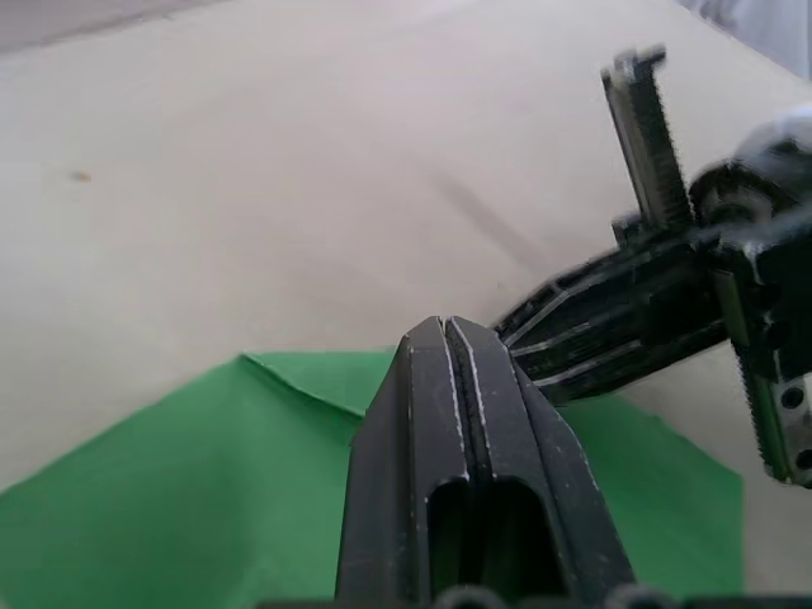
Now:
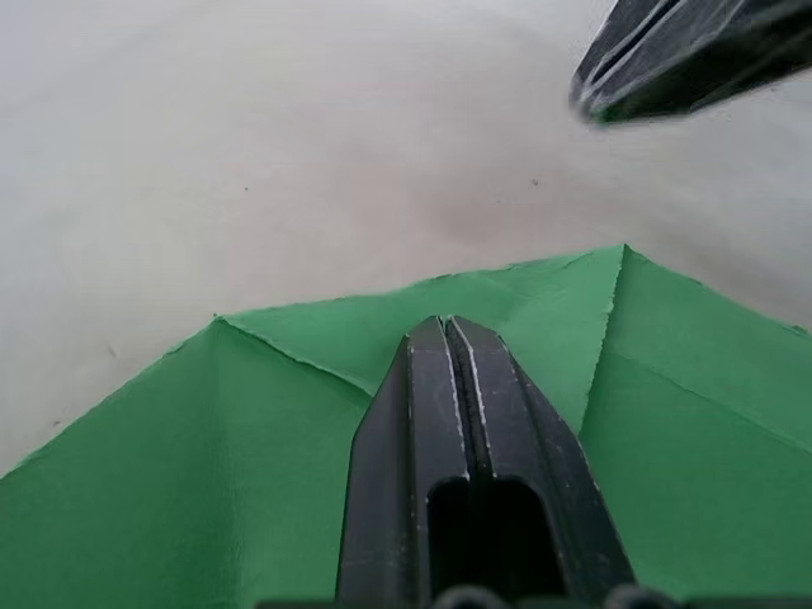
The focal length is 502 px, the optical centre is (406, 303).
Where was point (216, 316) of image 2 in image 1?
[240, 352]
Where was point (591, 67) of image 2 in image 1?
moved
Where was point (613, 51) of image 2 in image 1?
moved
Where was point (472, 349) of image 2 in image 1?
on the gripper
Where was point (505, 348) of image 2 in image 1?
on the gripper
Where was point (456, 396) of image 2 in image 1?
on the gripper
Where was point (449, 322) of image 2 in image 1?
on the gripper
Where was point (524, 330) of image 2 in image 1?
hidden
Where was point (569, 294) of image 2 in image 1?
hidden
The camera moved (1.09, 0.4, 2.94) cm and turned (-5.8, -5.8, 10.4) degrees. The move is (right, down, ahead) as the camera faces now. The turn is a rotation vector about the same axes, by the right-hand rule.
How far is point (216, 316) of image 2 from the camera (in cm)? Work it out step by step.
In image 1: (240, 352)
Lens distortion: small
With the camera's turn undone = (240, 352) rotated by (5.8, 5.8, -10.4) degrees = (302, 324)
Shift in x = 302 - 216 = 86 px
Pixels from centre = 302 - 406 = -104 px
Depth = (focal length × move right - pixels from centre × move ahead) / shift = (502 × 1.09 - (-104) × 2.94) / 86 = (547.18 - (-305.76)) / 86 = 852.94 / 86 = 9.9 cm
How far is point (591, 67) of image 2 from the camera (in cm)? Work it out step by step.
In image 1: it moved, so can't triangulate
Depth ≈ 9.4 cm
